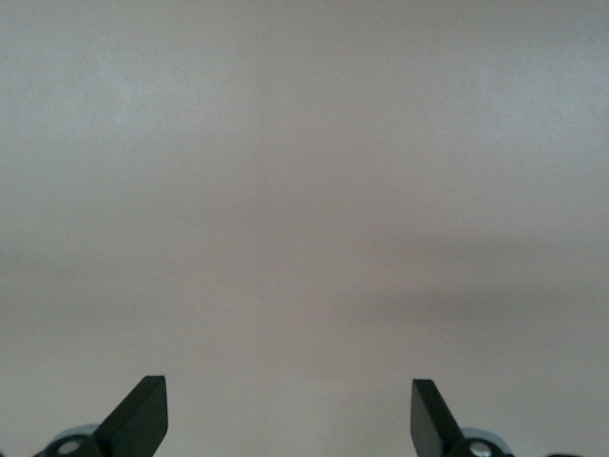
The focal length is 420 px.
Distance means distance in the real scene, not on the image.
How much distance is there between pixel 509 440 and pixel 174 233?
595mm

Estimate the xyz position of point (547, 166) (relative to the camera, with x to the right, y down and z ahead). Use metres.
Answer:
(0.331, -0.085, 0.554)

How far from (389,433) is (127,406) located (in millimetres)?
594

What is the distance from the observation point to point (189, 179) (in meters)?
0.564

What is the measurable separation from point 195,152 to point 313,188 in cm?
16.2

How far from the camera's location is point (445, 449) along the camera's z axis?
0.110 m

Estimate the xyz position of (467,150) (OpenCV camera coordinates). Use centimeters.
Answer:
(21.9, -10.5, 55.2)

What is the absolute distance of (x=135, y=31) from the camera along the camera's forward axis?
1.743ft

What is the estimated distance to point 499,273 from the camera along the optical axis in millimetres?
581

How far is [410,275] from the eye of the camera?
583 millimetres

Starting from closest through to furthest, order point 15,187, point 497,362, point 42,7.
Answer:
point 42,7 → point 15,187 → point 497,362

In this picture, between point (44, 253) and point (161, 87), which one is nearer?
point (161, 87)

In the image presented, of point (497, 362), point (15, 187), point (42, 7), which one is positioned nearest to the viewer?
point (42, 7)

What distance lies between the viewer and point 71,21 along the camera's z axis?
530 millimetres

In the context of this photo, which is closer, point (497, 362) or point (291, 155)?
point (291, 155)

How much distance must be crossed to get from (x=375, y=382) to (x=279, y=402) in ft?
0.481

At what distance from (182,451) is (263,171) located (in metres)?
0.444

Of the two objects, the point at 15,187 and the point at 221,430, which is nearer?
the point at 15,187

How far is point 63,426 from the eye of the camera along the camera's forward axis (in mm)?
630

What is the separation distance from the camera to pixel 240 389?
2.024 feet

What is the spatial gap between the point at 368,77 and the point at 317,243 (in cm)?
22.8

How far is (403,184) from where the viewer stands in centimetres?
56.1

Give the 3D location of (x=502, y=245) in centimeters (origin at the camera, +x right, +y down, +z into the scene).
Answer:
(27.9, 2.3, 57.4)
